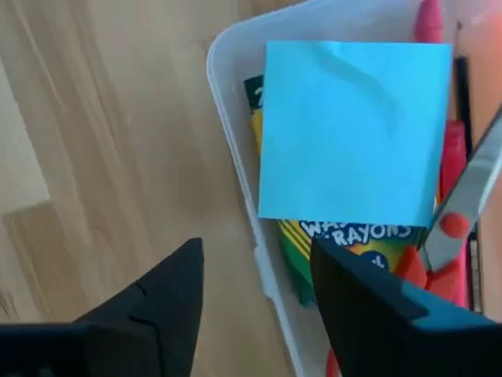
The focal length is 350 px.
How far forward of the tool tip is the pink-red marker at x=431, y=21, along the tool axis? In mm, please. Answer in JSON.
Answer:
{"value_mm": 84}
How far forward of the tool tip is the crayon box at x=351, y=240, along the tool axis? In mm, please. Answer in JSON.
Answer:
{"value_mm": 44}
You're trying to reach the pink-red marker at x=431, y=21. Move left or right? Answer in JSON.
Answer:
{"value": "right"}
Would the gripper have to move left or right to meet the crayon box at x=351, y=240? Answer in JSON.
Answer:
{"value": "right"}
